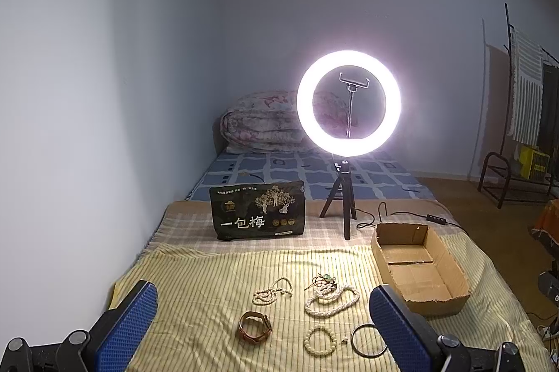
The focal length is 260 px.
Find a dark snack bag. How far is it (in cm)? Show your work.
Position in the image: (244, 211)
Opposite edges: (212, 214), (304, 207)
Size in the image = √((304 − 212)² + (214 − 207)²) = 92 px
True size ≈ 23.5 cm
Distance = focal length × true size / size in the image = 260 × 23.5 / 92 = 66.4 cm
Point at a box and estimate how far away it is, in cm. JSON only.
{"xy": [413, 258], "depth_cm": 54.3}
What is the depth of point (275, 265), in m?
0.57
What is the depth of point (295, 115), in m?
1.27
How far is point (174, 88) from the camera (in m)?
0.80
